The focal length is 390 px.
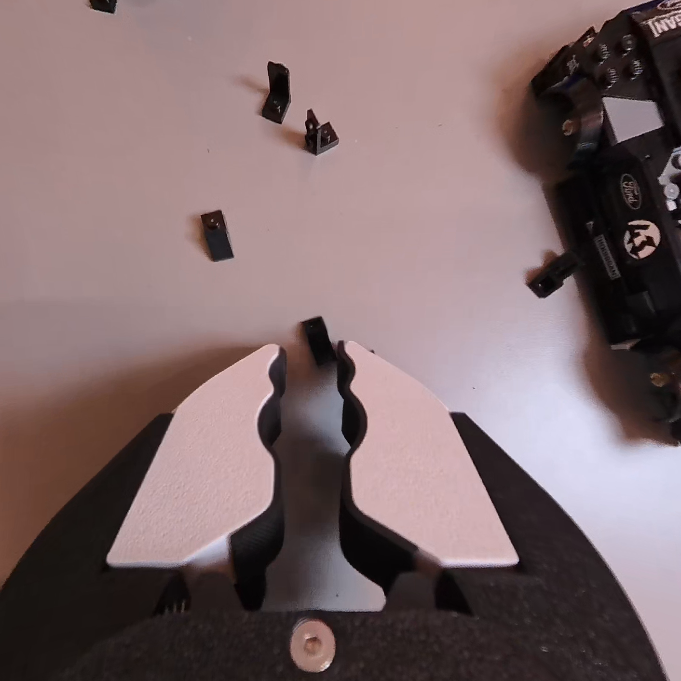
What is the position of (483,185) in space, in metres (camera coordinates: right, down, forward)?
(0.054, -0.058, 0.161)

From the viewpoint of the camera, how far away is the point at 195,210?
0.491 feet

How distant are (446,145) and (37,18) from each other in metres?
0.164

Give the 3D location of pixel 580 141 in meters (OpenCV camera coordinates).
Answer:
(0.079, -0.065, 0.143)

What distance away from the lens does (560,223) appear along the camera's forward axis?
6.38 inches

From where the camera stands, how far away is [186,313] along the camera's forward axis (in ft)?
0.477

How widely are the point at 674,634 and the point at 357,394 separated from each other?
0.165 meters

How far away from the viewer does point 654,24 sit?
0.454ft

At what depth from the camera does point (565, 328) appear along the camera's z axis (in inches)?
6.23

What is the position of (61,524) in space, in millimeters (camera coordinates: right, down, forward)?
(-50, 33, 62)

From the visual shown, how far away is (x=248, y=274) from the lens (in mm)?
149

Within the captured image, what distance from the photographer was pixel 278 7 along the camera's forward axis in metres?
0.161

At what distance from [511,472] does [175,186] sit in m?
0.148

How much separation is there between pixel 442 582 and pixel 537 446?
0.109 m

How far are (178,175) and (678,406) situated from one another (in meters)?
0.196

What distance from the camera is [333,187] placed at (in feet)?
0.511

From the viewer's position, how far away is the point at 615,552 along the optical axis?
15.0 centimetres
